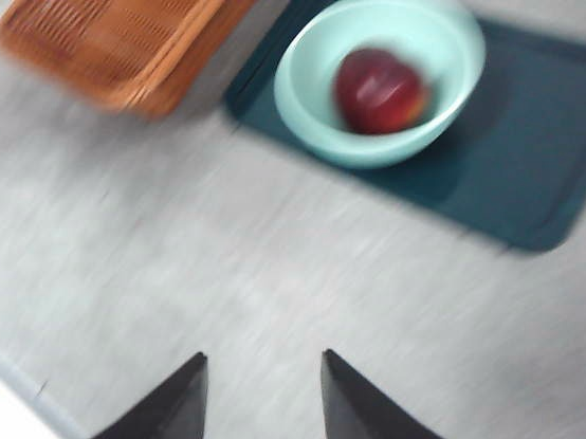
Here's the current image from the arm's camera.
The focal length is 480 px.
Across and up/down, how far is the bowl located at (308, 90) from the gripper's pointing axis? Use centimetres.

right by 3.1 centimetres, up by 5.7 centimetres

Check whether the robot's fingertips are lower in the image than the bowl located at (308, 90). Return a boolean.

true

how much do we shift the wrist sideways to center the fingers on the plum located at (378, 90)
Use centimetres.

right by 7.0 centimetres

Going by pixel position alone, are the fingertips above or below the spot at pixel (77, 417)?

above

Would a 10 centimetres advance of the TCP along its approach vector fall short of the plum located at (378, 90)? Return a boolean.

true

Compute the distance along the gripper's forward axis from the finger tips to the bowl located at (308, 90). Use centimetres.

24.7 centimetres

